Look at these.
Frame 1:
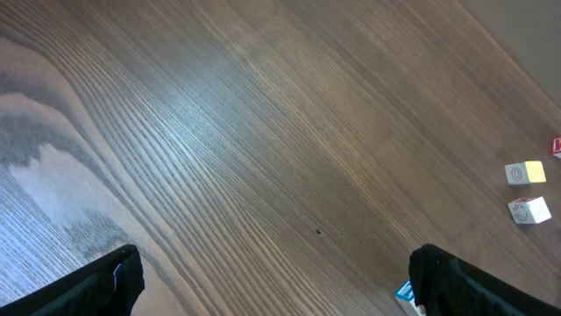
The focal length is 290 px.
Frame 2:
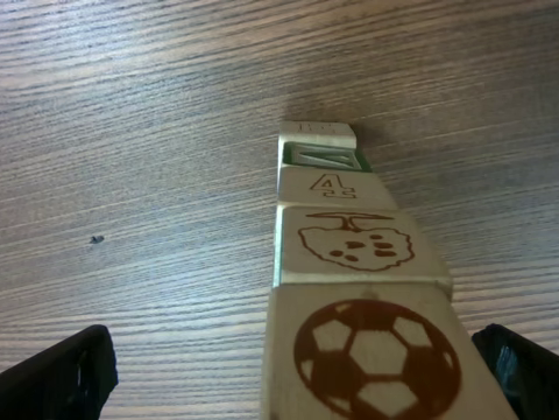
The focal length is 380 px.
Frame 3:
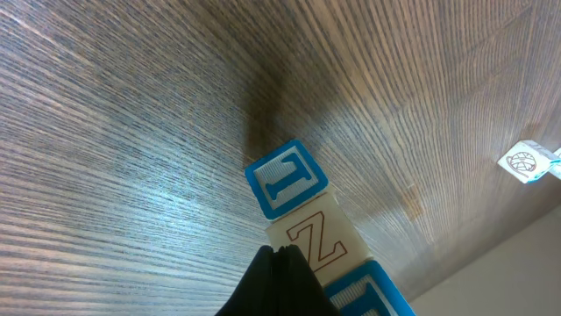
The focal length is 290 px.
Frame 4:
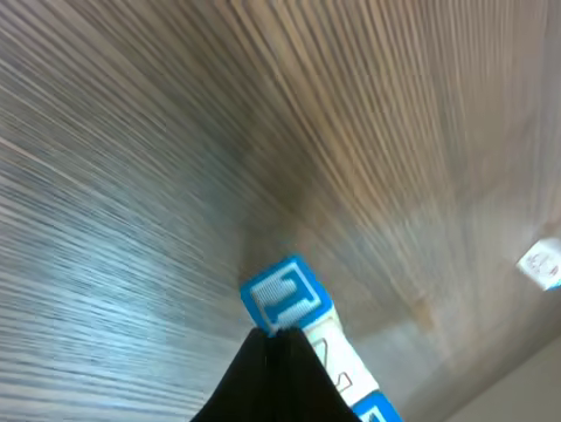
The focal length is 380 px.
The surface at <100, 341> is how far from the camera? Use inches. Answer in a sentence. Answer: The distance between the lens and the surface at <100, 341> is 5.5 inches.
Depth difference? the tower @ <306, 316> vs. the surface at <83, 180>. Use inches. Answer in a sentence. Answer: The camera's distance to the tower @ <306, 316> is greater than its distance to the surface at <83, 180> by 1.8 inches.
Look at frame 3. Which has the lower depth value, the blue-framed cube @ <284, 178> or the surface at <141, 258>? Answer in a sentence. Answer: Between the blue-framed cube @ <284, 178> and the surface at <141, 258>, the one closer to the camera is the blue-framed cube @ <284, 178>.
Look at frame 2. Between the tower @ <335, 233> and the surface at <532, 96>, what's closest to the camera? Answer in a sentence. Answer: When the tower @ <335, 233> and the surface at <532, 96> are compared by distance to the camera, the closer is the tower @ <335, 233>.
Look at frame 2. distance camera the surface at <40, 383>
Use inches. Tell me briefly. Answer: The surface at <40, 383> sits 2.8 inches from the camera.
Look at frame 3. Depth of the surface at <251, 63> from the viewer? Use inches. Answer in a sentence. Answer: From the lens, the surface at <251, 63> is about 3.8 inches away.
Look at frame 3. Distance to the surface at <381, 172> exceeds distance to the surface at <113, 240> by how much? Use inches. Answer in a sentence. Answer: Seen from the camera, the surface at <381, 172> lies further off than the surface at <113, 240> by about 2.6 inches.
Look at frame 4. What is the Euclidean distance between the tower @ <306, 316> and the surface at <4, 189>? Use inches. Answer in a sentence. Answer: The vector from the tower @ <306, 316> to the surface at <4, 189> has a length of 4.0 inches.
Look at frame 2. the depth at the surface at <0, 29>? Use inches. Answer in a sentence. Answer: The image puts the surface at <0, 29> at a depth of 6.5 inches.
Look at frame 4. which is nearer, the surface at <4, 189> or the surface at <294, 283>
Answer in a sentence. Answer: Comparing how far the surface at <4, 189> and the surface at <294, 283> are from the camera, the nearer is the surface at <4, 189>.
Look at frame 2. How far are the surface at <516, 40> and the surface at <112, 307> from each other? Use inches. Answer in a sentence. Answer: A straight line from the surface at <516, 40> to the surface at <112, 307> would be 9.6 inches long.
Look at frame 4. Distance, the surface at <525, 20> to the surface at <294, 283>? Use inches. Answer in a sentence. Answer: Taking depth into account, the surface at <525, 20> and the surface at <294, 283> are 5.1 inches apart.
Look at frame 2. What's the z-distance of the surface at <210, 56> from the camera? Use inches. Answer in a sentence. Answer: The distance from the camera to the surface at <210, 56> is 6.4 inches.
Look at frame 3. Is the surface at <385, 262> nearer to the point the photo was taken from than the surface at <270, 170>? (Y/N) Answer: N
